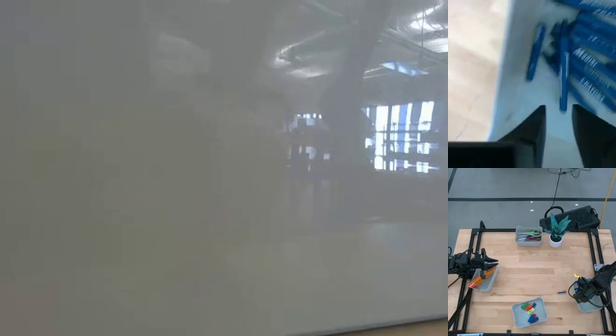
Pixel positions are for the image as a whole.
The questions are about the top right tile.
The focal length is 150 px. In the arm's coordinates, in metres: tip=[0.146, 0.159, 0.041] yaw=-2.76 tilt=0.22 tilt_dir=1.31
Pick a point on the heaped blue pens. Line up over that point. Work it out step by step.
Heaped blue pens: at (598, 46)
Where the gripper would land: (560, 83)
Error right in the image ≈ 0.030 m
Error up in the image ≈ 0.034 m
Image right, in the arm's axes = (cos(yaw), sin(yaw)) = (cos(-2.76), sin(-2.76)) = (-0.928, -0.372)
Image up, in the arm's axes = (-sin(yaw), cos(yaw)) = (0.372, -0.928)
Move = error right × image right + error up × image up = 0.030 × (-0.928, -0.372) + 0.034 × (0.372, -0.928) = (-0.015, -0.043) m
Target = tip + move = (0.146, 0.159) + (-0.015, -0.043) = (0.131, 0.116) m
Length of the move = √((-0.015)² + (-0.043)²) = 0.046 m
Lined up before the move (within 0.02 m)? 0.046 ≥ 0.02, so no
